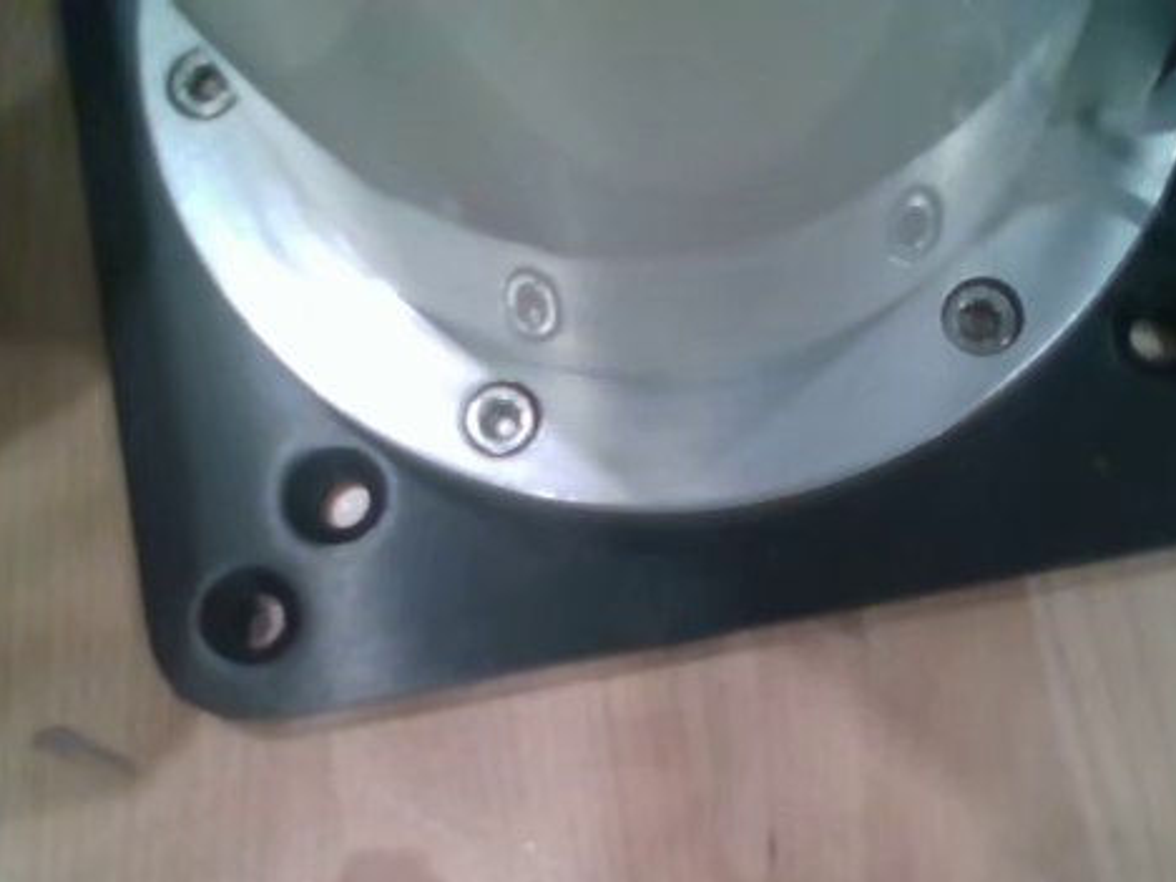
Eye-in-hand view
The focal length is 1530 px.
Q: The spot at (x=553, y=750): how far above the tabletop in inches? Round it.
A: 0 in
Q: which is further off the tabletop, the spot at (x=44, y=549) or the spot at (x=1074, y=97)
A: the spot at (x=1074, y=97)
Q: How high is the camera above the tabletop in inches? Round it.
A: 7 in
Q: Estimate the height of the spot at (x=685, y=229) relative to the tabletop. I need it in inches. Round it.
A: 2 in
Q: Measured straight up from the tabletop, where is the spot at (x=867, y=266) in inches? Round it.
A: 1 in
